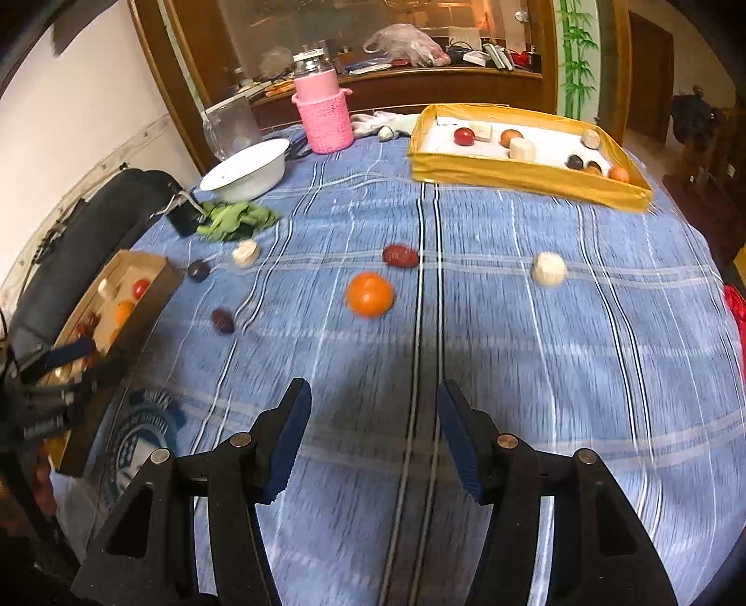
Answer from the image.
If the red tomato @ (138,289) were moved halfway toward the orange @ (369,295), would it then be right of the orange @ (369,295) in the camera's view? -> no
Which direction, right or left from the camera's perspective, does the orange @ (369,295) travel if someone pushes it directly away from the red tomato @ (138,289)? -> right
